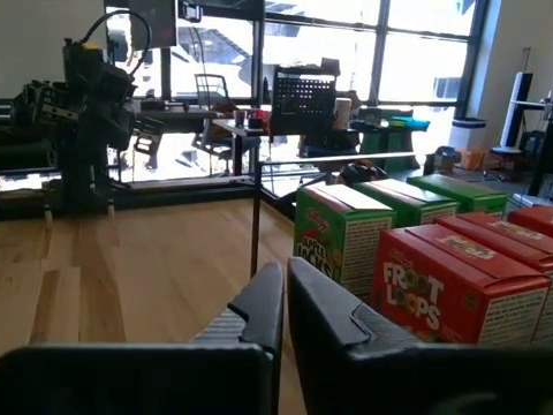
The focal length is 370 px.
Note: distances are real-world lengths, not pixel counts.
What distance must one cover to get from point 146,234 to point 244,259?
0.600 ft

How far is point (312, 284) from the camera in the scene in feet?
0.278

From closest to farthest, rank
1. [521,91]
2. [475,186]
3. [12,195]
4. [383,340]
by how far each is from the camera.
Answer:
[383,340], [475,186], [12,195], [521,91]

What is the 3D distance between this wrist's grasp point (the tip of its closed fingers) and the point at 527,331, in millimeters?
155

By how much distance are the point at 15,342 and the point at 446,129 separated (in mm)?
5350

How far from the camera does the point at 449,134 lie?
4.990 m

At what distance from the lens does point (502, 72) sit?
15.212 ft

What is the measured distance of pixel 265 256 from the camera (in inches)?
22.08

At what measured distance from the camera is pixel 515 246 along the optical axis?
0.699 feet

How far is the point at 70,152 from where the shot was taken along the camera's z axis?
0.633 metres

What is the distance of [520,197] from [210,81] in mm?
3078

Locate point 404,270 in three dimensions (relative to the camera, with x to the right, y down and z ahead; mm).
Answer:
(69, 34, 209)

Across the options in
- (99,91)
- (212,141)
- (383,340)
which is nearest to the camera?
(383,340)

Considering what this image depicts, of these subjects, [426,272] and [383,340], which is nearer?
[383,340]

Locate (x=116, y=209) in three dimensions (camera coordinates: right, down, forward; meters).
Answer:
(-0.312, 0.003, 0.710)

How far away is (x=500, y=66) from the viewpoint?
461.4cm

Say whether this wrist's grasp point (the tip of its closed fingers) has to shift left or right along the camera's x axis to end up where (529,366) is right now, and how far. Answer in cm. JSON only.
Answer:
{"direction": "right", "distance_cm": 2.1}

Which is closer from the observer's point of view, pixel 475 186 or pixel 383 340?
pixel 383 340

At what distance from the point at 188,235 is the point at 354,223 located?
15.98 inches

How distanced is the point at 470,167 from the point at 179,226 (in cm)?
501.1

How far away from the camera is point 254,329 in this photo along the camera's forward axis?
0.064 m

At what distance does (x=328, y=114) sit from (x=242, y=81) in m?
1.266

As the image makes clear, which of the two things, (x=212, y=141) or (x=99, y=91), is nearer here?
(x=99, y=91)

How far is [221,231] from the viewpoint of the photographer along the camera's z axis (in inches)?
25.36

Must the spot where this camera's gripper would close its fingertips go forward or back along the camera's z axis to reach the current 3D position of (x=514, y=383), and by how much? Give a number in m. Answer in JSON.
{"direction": "back", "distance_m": 0.072}

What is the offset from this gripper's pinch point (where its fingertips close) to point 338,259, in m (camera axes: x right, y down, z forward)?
(0.040, 0.019, 0.162)

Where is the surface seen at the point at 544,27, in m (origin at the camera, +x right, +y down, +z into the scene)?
(3.085, -2.088, 4.515)
